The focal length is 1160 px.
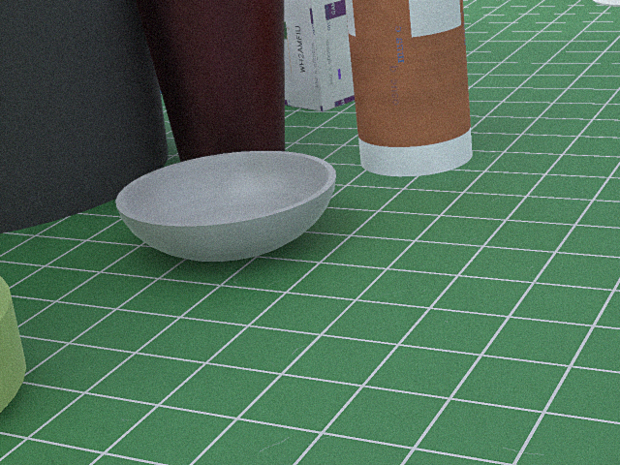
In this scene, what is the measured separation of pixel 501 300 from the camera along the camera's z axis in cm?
42.4

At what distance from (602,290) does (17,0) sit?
287 mm

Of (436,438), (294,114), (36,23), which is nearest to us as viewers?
(436,438)

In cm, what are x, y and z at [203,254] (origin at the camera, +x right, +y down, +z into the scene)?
(-4.3, 0.9, 46.9)

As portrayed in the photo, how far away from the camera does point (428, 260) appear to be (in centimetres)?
46.7

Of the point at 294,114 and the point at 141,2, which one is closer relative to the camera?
the point at 141,2

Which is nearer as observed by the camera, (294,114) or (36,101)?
(36,101)

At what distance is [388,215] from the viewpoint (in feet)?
1.703

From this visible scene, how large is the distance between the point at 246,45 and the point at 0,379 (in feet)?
0.776

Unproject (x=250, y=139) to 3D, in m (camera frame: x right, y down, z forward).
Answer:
(-0.030, -0.047, 0.578)

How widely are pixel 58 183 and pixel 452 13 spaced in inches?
8.06

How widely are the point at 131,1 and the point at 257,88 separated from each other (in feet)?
0.258

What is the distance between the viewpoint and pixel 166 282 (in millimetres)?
475

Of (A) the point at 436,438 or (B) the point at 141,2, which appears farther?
(B) the point at 141,2

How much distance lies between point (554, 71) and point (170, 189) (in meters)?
0.302

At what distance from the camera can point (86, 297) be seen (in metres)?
0.469

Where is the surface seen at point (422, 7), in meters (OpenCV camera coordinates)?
(0.052, -0.104, 0.537)

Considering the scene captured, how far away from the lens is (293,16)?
0.685 m

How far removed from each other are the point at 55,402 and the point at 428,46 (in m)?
0.254

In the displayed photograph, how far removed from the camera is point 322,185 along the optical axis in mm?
510

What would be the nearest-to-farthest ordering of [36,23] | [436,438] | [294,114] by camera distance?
[436,438]
[36,23]
[294,114]

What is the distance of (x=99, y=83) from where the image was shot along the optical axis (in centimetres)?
56.2

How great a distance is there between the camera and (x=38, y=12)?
0.530m
